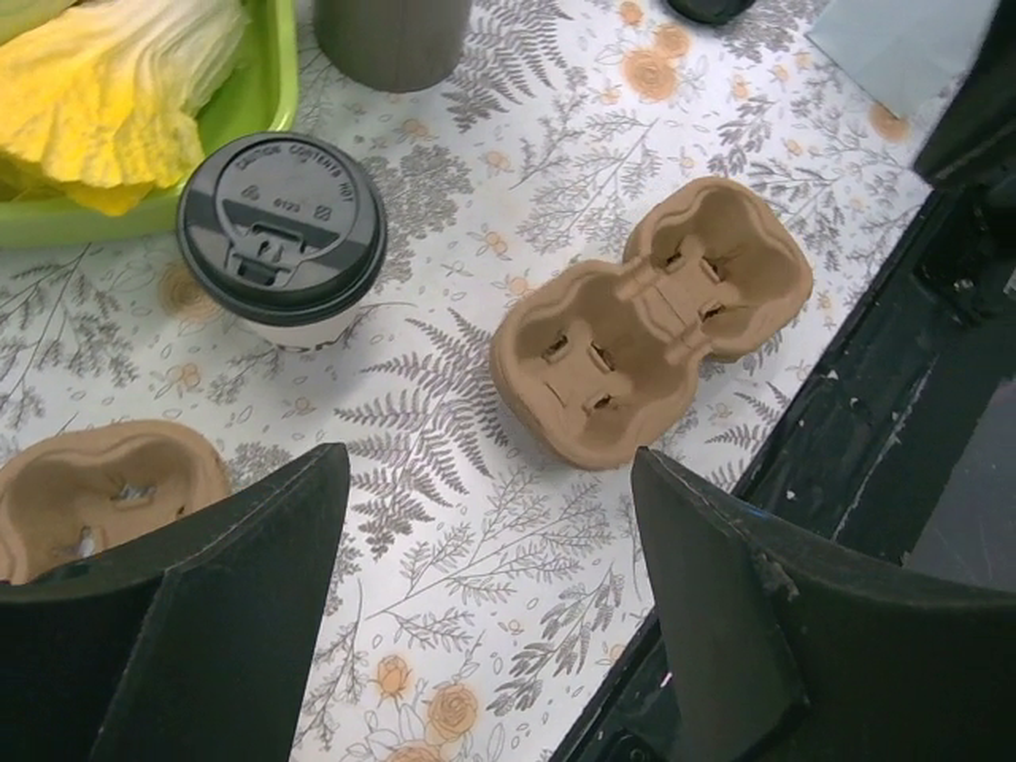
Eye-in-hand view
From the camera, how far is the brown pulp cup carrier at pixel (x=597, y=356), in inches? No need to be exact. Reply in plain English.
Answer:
The brown pulp cup carrier at pixel (x=597, y=356) is at a depth of 15 in.
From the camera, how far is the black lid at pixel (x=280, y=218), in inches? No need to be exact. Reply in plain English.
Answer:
The black lid at pixel (x=280, y=218) is at a depth of 10 in.
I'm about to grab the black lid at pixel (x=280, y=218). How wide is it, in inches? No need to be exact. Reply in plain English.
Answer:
Width-wise, the black lid at pixel (x=280, y=218) comes in at 3 in.
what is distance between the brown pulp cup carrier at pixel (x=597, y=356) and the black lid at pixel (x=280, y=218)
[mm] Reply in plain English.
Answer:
Measured in 3D, the distance from the brown pulp cup carrier at pixel (x=597, y=356) to the black lid at pixel (x=280, y=218) is 205 mm.
